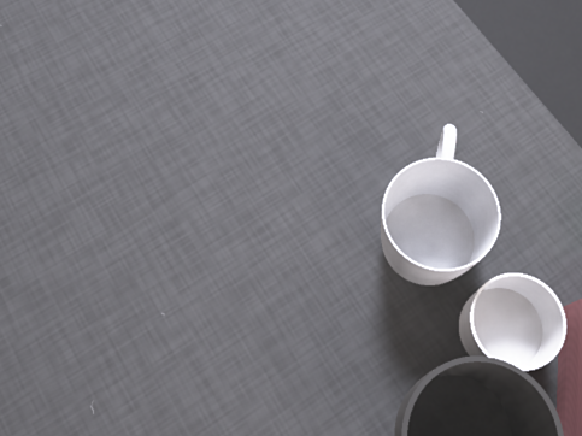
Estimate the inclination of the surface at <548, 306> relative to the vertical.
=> 0 deg
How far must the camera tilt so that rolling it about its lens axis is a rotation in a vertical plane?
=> 73 deg
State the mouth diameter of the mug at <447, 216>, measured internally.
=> 8 centimetres
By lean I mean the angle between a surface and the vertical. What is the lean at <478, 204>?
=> 3 deg
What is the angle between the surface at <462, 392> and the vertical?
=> 90 deg
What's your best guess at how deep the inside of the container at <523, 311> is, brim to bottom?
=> 5 centimetres
